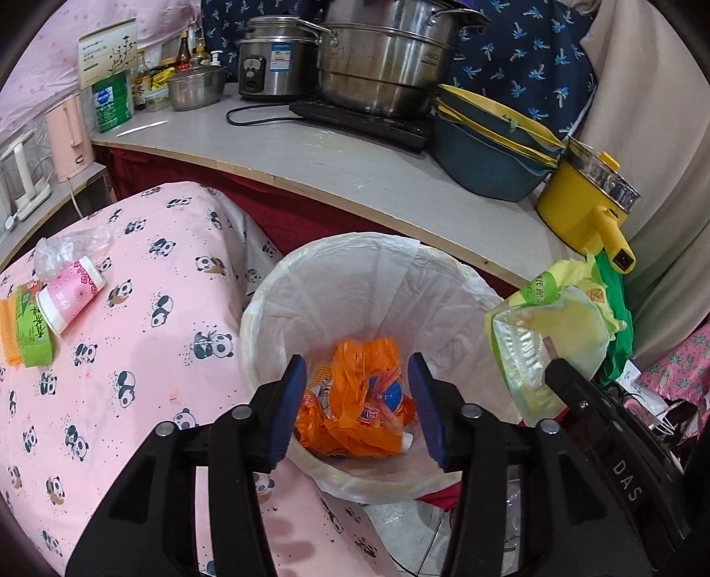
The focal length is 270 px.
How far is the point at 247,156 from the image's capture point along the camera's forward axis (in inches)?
13.86

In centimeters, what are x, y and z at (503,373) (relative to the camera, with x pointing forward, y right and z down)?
(14.3, 8.9, 5.2)

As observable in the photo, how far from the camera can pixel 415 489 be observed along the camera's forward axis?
14.0 cm

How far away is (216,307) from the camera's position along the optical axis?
21.5 cm

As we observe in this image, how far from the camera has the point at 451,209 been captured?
0.337m

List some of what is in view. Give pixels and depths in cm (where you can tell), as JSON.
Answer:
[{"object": "trash bin", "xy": [275, 306], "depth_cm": 24.3}, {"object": "pink panda-print cloth", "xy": [132, 381], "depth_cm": 16.0}, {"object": "pink cup-shaped container", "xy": [71, 292]}, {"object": "big steel steamer pot", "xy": [386, 57], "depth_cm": 34.0}, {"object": "green carton", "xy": [33, 328]}, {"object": "yellow electric pot", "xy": [585, 199]}]

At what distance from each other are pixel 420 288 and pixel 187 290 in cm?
25.5

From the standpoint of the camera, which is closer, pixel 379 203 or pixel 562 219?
pixel 379 203

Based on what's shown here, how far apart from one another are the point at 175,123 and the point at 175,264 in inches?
19.42

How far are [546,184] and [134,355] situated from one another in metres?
0.628

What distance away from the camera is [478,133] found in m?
0.307

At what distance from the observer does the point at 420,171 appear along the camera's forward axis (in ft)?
1.304

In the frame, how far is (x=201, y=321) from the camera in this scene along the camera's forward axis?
20.3cm

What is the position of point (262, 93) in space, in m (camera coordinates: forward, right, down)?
(0.540, -0.239, -0.497)

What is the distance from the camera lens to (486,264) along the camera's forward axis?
28.5cm

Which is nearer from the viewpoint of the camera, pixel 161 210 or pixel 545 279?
pixel 545 279

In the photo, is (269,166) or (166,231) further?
(269,166)

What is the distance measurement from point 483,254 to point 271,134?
40.0 cm
